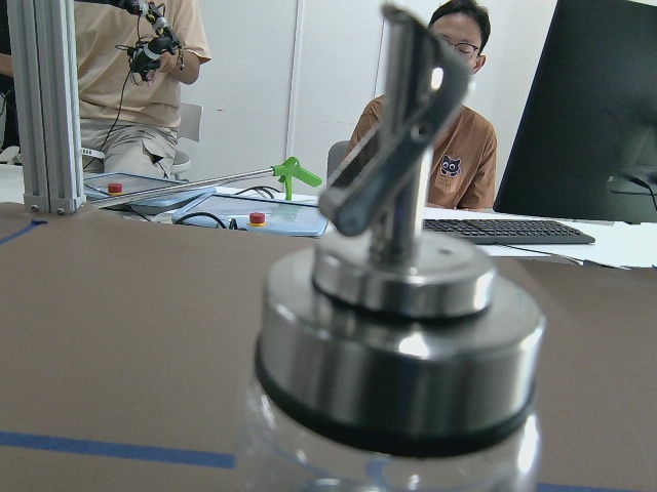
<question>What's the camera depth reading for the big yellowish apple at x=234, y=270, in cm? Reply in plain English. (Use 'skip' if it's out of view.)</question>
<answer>skip</answer>
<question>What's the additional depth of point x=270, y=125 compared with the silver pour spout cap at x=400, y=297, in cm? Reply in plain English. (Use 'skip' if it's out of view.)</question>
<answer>Around 237.8 cm deeper.</answer>
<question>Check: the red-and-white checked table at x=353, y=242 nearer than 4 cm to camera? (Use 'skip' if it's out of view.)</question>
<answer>skip</answer>
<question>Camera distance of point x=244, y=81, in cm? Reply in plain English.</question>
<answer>It's roughly 237.6 cm from the lens.</answer>
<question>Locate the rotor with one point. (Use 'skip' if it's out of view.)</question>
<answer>skip</answer>
